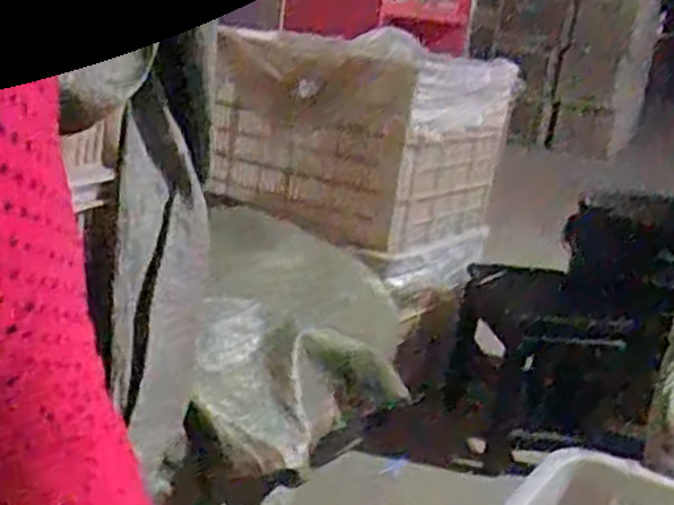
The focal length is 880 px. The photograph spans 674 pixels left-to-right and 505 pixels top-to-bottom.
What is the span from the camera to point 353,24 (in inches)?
112.18

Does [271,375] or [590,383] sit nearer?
[271,375]

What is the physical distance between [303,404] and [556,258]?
683 millimetres

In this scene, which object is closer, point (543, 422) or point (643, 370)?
point (643, 370)

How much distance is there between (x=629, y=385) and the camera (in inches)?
47.55

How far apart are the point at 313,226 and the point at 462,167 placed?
0.303 meters

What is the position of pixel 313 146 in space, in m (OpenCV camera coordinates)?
(-0.038, -0.173, 1.449)

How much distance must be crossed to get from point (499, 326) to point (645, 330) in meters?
0.304

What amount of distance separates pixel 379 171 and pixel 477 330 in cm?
33.2

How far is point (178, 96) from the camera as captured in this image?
0.838m

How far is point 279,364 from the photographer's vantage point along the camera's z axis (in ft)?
3.472

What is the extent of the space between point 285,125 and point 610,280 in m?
0.573

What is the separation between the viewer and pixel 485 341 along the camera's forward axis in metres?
1.494

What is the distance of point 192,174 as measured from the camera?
836 mm

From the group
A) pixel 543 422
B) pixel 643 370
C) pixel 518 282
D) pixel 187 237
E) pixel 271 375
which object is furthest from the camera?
pixel 518 282

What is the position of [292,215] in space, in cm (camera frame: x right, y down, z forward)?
(-7.2, -6.1, 144.6)

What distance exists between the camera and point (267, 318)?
1.065 meters

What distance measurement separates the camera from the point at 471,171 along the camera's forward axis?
1.584 metres

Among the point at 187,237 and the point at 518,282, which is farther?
the point at 518,282

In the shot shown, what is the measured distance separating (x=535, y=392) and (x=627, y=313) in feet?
0.646

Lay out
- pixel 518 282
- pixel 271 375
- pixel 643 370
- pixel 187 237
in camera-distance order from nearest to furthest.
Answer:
pixel 187 237
pixel 271 375
pixel 643 370
pixel 518 282

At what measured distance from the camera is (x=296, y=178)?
4.750 ft

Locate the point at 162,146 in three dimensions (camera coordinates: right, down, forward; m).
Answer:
(-0.165, -0.100, 0.831)
